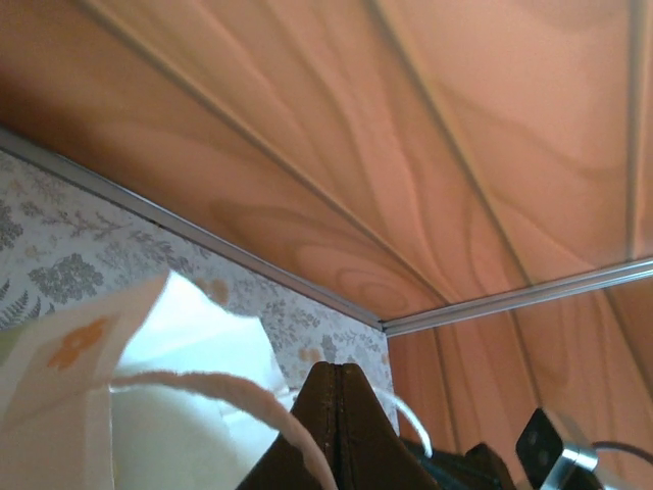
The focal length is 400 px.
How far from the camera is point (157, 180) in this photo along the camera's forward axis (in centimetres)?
53.9

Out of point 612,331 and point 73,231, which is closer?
point 73,231

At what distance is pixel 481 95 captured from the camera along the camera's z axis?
1.500 feet

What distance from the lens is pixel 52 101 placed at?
0.416 metres

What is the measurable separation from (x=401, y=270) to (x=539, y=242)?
276mm

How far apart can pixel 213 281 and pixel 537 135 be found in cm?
50.2

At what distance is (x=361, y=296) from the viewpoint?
982mm

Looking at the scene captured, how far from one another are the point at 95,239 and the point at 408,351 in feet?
2.819

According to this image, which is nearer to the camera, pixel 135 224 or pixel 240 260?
pixel 135 224

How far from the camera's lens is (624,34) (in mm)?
398

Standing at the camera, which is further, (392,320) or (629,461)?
(392,320)

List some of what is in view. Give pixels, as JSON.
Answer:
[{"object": "white cord handle", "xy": [210, 393]}]

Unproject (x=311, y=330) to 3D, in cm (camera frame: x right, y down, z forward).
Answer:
(-3.1, 17.2, 79.6)

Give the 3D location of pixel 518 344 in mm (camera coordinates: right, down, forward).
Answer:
(463, 243, 956)

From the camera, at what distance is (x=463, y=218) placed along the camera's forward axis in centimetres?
69.4

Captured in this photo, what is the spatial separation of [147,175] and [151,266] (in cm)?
12.3

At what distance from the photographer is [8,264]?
0.384 m

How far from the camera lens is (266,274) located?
743 mm
